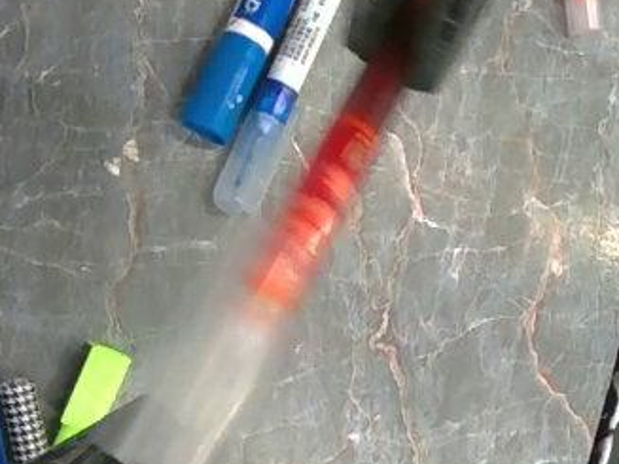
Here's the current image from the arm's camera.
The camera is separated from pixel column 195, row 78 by 26 cm.
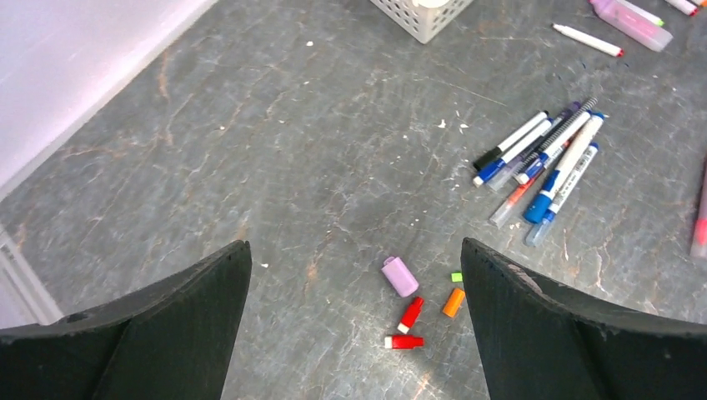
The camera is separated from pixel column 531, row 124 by 40 cm.
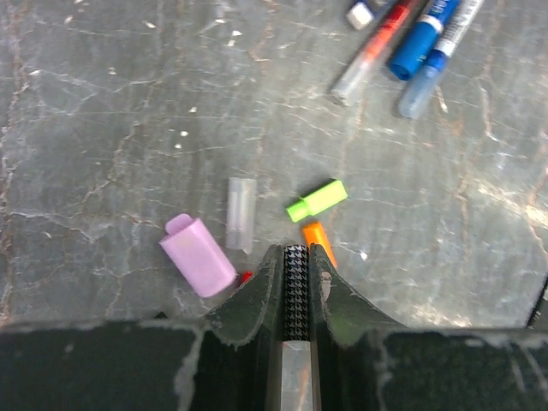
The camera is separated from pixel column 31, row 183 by 19 cm.
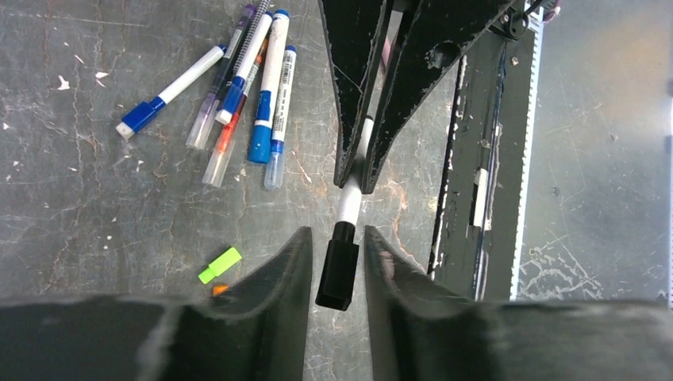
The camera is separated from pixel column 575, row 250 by 46 cm.
